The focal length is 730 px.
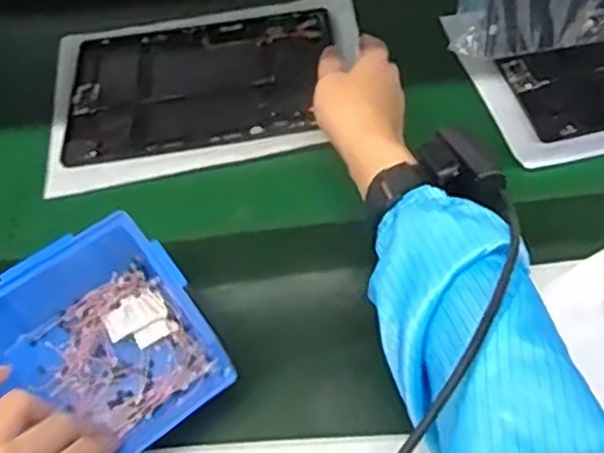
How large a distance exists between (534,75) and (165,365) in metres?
0.385

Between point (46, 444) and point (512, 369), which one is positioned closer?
point (512, 369)

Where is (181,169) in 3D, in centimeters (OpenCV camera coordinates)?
(-9.6, -4.7, 59.0)

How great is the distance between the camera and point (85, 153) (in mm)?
604

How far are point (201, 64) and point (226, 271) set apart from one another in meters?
0.221

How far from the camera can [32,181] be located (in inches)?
23.55

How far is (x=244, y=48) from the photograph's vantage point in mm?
661

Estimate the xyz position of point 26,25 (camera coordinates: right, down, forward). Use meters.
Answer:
(-0.288, -0.212, 0.765)

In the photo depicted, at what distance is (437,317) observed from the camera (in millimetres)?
366

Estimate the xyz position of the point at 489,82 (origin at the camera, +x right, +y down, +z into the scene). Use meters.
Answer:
(0.163, -0.125, 0.612)

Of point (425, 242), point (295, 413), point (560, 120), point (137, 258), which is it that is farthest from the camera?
point (560, 120)

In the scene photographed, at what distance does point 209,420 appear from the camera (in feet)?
1.574

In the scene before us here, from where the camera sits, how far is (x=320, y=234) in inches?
21.34

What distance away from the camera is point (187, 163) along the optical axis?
591 mm

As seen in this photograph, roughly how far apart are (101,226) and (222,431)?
0.152m

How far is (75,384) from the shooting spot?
492mm

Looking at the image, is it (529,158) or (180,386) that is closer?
(180,386)

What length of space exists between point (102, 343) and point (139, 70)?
27.0 centimetres

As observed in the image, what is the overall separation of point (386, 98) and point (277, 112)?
0.112m

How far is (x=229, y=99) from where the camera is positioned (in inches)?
24.47

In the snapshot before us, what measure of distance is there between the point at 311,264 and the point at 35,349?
0.637 feet

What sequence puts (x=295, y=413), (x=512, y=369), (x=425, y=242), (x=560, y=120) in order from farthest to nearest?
(x=560, y=120), (x=295, y=413), (x=425, y=242), (x=512, y=369)
